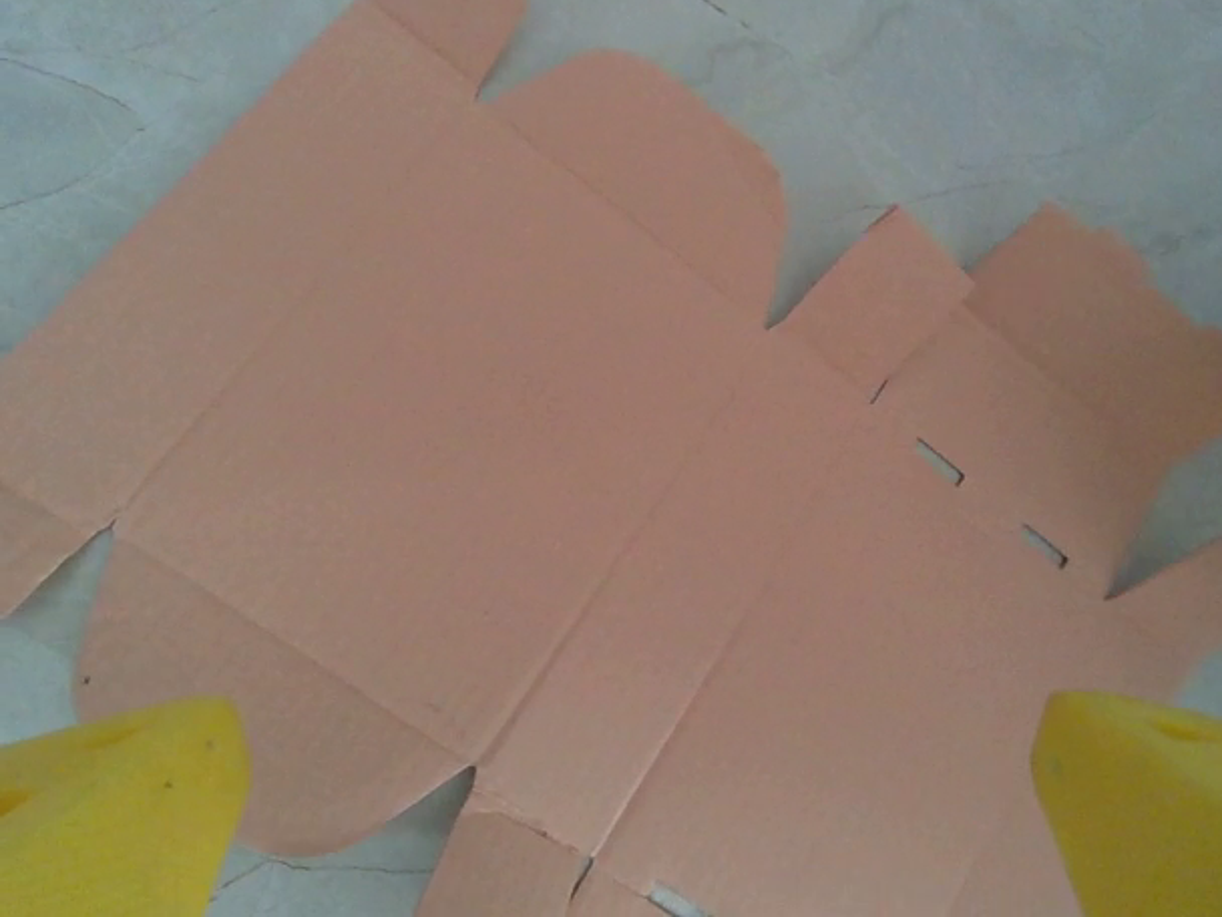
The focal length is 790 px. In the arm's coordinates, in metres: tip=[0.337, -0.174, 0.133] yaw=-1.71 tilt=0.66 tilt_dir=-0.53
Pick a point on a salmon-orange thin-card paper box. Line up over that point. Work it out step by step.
Salmon-orange thin-card paper box: pixel (463, 465)
Where the gripper would land: (505, 640)
Offset right in the image: about -0.011 m
Offset up in the image: about 0.044 m
Image right, in the arm's axes = (cos(yaw), sin(yaw)) = (cos(-1.71), sin(-1.71)) = (-0.139, -0.990)
Image up, in the arm's axes = (-sin(yaw), cos(yaw)) = (0.990, -0.139)
Move = offset right * image right + offset up * image up = -0.011 * (-0.139, -0.990) + 0.044 * (0.990, -0.139) = (0.045, 0.005) m
Goal = tip + move = (0.337, -0.174) + (0.045, 0.005) = (0.382, -0.169) m
Distance to move = sqrt(0.045^2 + 0.005^2) = 0.045 m
Already lined up (within 0.02 m)? 0.045 >= 0.02, so no
